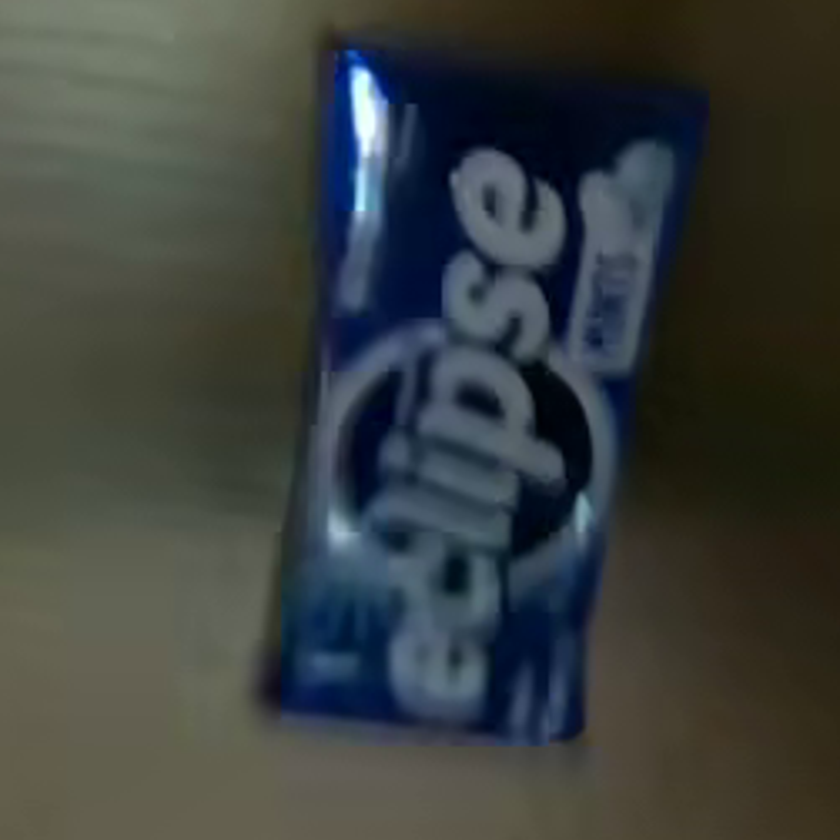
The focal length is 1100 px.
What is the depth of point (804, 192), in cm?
12.9
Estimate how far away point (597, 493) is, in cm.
11.0
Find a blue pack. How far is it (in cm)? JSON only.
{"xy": [500, 175], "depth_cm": 10.2}
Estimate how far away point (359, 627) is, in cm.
11.0
